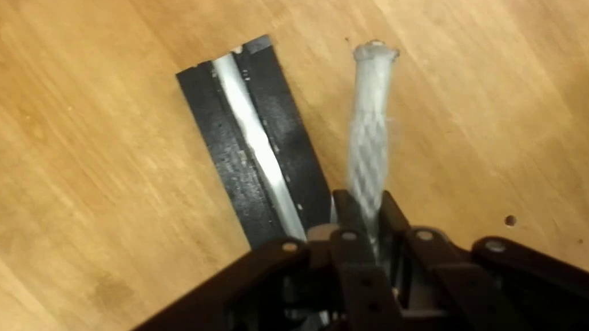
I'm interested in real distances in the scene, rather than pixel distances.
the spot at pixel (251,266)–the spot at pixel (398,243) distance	0.051 m
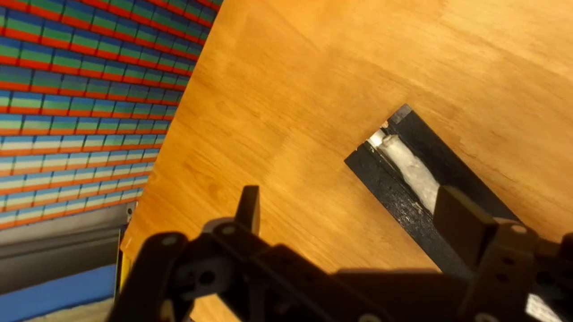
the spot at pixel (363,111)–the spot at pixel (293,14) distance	0.127 m
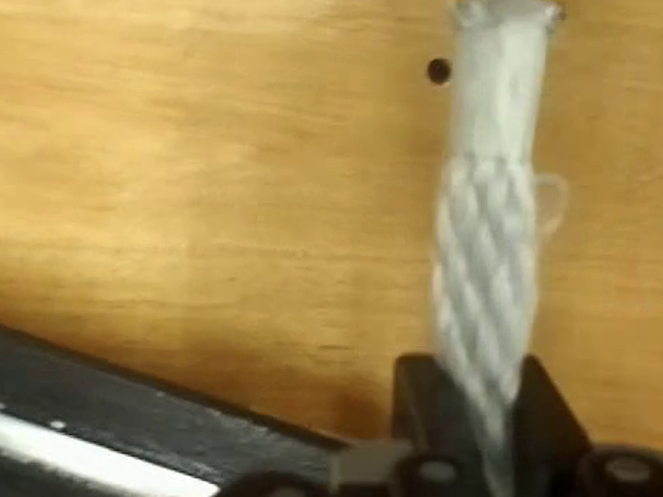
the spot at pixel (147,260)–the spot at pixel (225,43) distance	0.087 m
